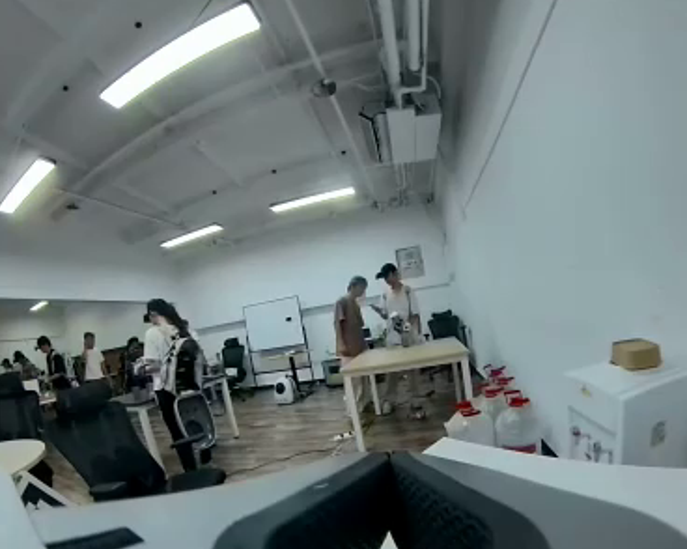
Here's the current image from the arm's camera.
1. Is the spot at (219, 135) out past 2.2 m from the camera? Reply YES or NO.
YES
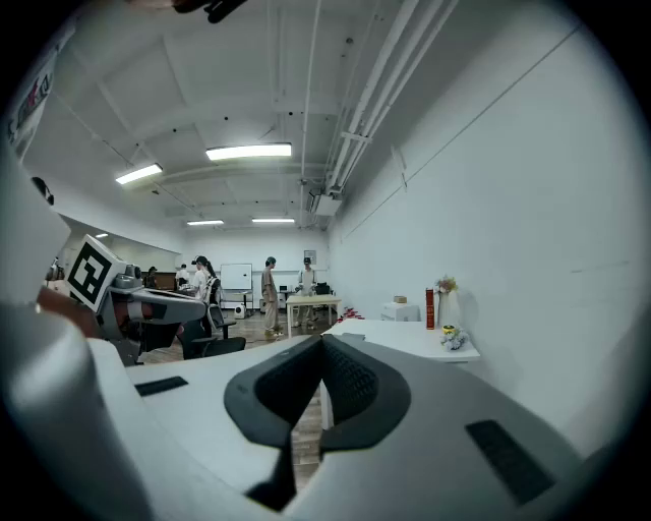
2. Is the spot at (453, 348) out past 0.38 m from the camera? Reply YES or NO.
YES
